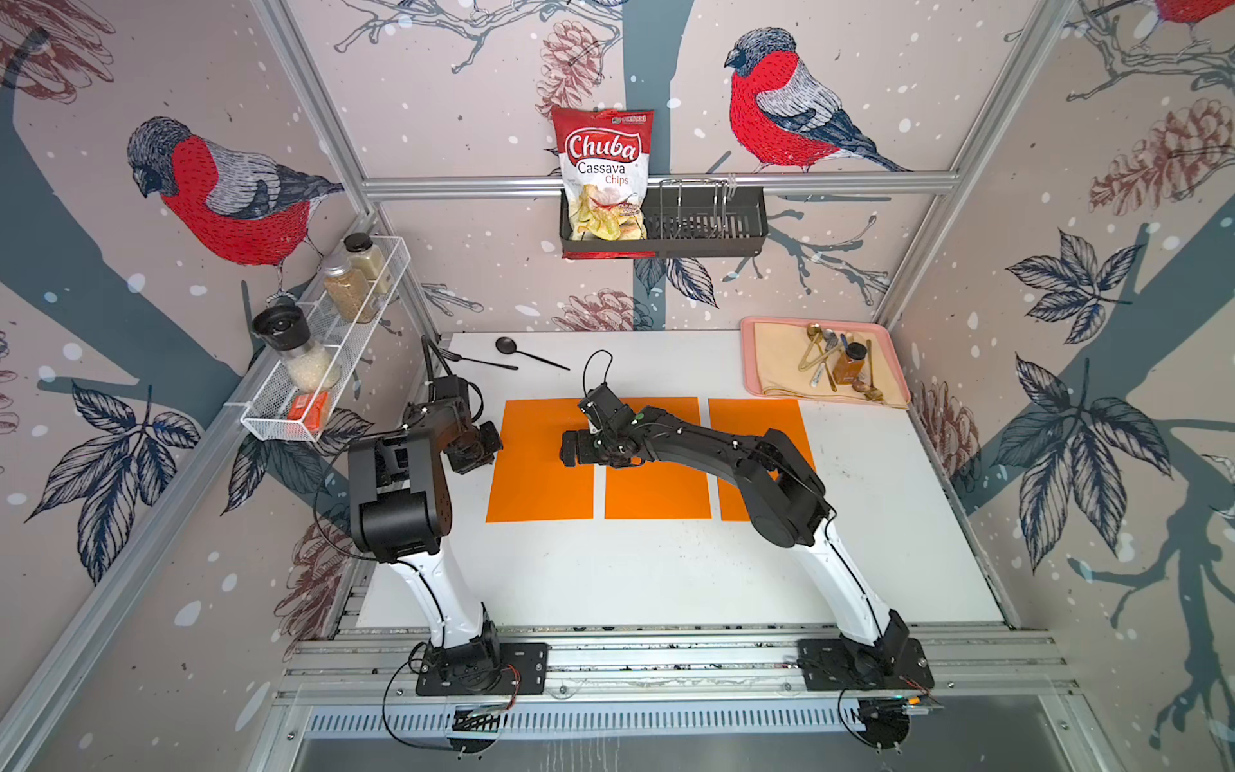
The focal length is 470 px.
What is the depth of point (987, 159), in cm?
89.4
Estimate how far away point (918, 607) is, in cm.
79.9
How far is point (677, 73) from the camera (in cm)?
83.4
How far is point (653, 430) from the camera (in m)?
0.715
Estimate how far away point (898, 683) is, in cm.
72.6
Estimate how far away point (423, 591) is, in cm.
56.7
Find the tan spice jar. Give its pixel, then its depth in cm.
(365, 255), 81.5 cm
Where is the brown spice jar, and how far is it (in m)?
(346, 288), 0.763 m
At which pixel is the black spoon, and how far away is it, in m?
(505, 345), 1.187 m
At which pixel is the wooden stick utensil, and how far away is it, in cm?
(871, 384), 110.6 cm
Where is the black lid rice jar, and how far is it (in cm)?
(284, 329), 64.3 cm
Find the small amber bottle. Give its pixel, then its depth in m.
(848, 367), 1.069 m
